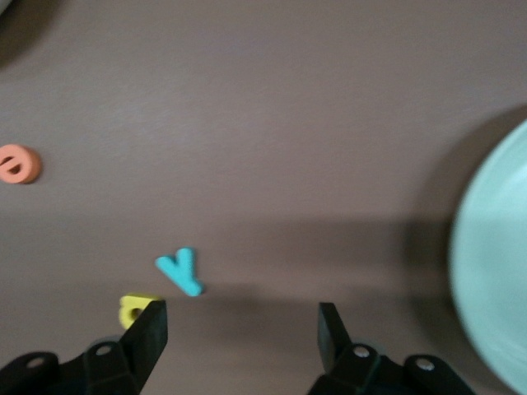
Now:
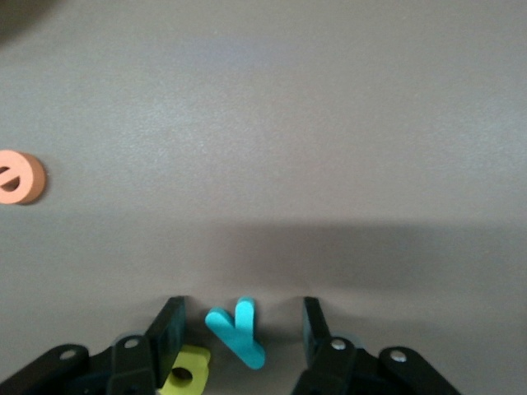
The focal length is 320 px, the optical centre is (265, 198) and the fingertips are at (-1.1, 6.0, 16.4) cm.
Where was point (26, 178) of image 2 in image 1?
[25, 165]
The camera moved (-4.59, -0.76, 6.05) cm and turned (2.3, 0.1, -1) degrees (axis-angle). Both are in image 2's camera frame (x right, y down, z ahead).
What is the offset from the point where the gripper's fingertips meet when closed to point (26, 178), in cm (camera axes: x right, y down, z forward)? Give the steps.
Same point in image 1: (25, 165)
Lens distortion: small
Without the rotation = (25, 165) rotated by (-2.3, -0.1, 1) degrees = (25, 174)
Shift in y = 174 − 178 = -4 px, too small to triangulate
Depth ≈ 15.2 cm
Right of the camera ≈ -11.5 cm
Down from the camera ≈ -1.0 cm
Offset = (right, down, depth) − fingertips = (-11.5, -1.0, 15.2) − (-1.1, 6.0, 16.4) = (-10.4, -7.0, -1.2) cm
Is that point where the fingertips would close? no
